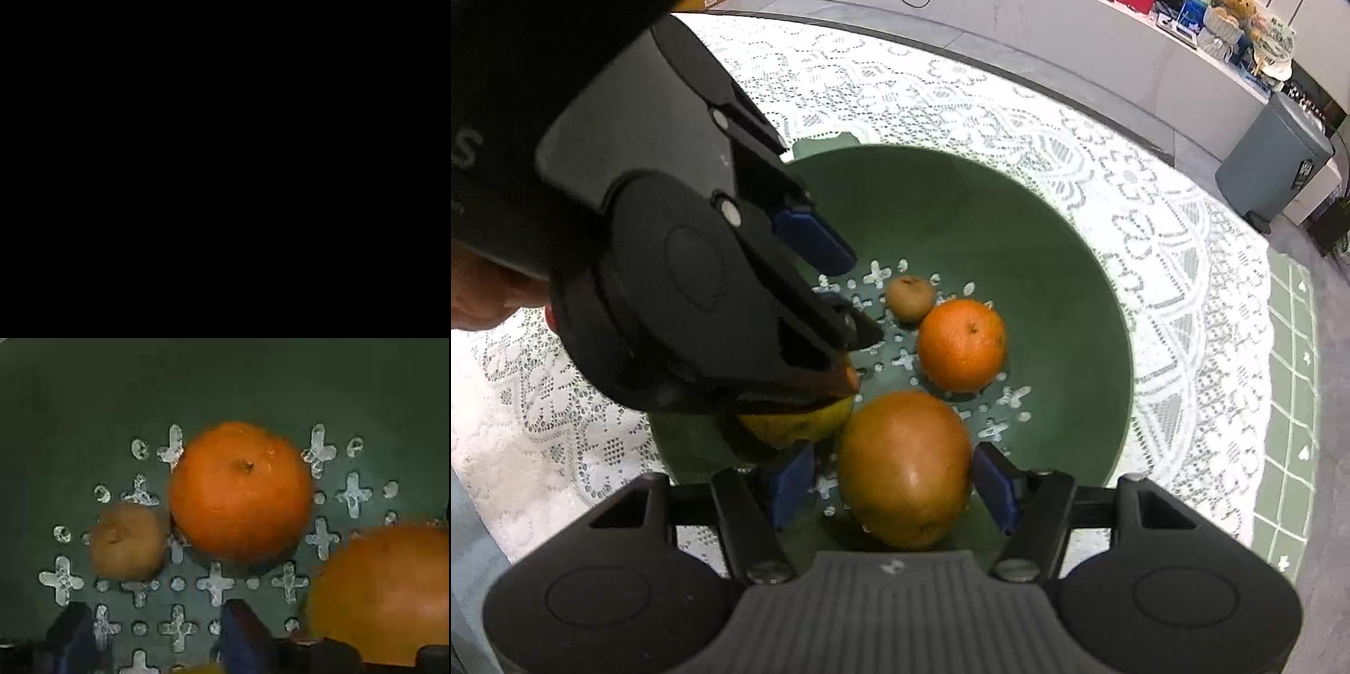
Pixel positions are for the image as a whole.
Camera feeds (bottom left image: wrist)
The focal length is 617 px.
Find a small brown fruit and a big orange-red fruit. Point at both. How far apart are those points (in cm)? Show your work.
Small brown fruit: pixel (127, 541), depth ≈ 19.9 cm
Big orange-red fruit: pixel (415, 594), depth ≈ 14.9 cm
Offset in the image plane ≈ 7.8 cm
Depth offset = 19.9 − 14.9 = 5.0 cm
Straight-line distance = √(offset in the image plane² + depth offset²) = √(7.8² + 5.0²) = 9.3 cm
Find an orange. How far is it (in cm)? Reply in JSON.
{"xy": [241, 491], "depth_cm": 18.8}
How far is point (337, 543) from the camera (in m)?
0.219
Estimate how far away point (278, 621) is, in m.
0.208
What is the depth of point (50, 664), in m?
0.114
